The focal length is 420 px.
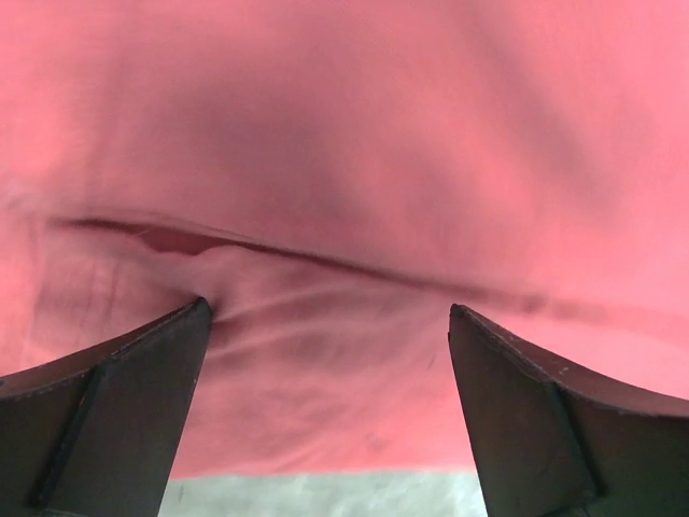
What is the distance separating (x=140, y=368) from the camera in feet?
0.33

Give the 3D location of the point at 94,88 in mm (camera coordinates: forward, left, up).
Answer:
(107, 64, 44)

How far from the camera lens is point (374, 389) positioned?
197 mm

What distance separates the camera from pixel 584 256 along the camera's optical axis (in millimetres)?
181

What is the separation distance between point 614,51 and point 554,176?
4.2 cm

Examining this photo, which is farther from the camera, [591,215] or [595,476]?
[591,215]

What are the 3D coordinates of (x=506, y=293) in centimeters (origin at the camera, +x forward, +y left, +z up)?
(18.2, -7.1, -1.4)

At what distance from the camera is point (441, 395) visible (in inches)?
8.36

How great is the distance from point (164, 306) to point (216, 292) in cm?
1.9

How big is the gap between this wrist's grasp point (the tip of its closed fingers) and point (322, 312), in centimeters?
1.5

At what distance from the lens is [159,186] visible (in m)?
0.12

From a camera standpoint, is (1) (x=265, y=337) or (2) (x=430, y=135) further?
(1) (x=265, y=337)

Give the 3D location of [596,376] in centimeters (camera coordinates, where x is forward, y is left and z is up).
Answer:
(8.4, -5.1, -2.3)

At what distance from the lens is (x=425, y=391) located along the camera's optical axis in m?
0.21

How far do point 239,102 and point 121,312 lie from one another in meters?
0.08

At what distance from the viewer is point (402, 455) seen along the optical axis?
235 mm

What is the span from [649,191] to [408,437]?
16.3 centimetres

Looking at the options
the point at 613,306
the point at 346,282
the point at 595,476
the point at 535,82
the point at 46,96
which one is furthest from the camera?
the point at 613,306

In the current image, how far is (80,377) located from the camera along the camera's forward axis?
3.14 inches

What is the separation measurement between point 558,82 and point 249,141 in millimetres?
100

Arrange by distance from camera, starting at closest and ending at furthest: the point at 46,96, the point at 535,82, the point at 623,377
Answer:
the point at 46,96 → the point at 535,82 → the point at 623,377

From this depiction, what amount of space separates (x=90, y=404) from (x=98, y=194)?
0.07m

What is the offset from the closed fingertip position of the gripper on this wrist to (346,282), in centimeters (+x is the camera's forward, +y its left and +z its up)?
(1.0, -0.7, 1.0)

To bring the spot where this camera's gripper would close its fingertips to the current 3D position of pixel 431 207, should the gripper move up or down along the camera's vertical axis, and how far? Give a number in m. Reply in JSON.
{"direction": "up", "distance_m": 0.037}

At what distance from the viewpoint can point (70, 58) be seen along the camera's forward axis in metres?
0.10

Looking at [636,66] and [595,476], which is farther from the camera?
[636,66]

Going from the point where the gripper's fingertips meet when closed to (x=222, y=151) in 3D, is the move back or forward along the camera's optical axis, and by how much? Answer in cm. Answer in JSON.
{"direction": "back", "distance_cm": 2.7}
